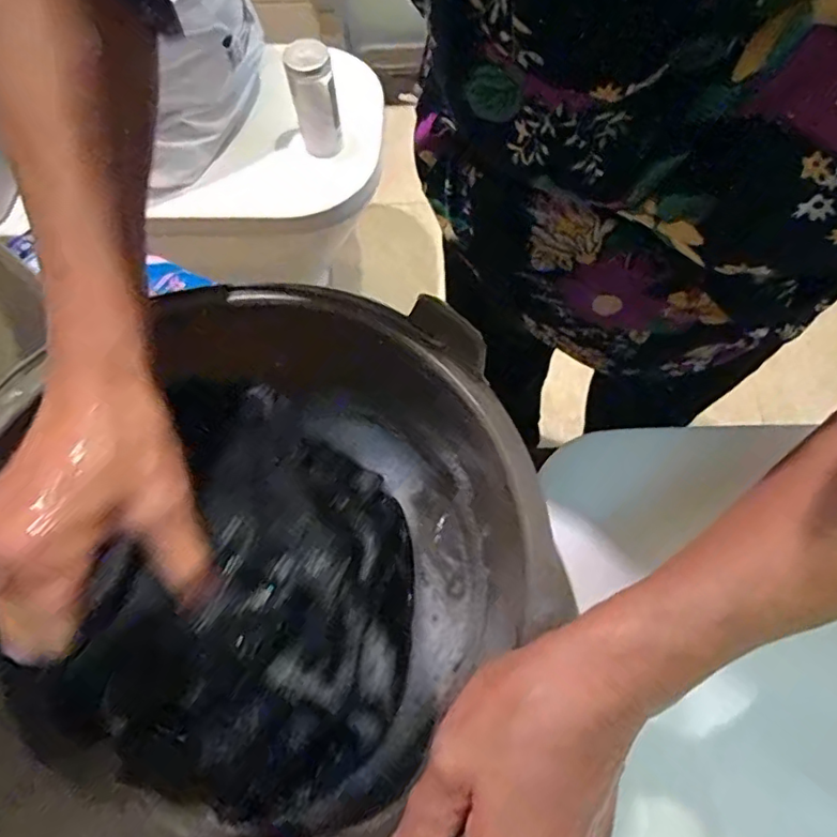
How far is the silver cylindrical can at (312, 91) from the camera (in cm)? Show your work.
Opposite edges: (301, 39), (330, 157)
Physical span ≈ 16.3 cm
Span in the image = √((330 - 301)² + (157 - 39)²) = 122 px
Focal length ≈ 620 px
Depth = focal length × physical span / span in the image = 620 × 16.3 / 122 = 82.8 cm
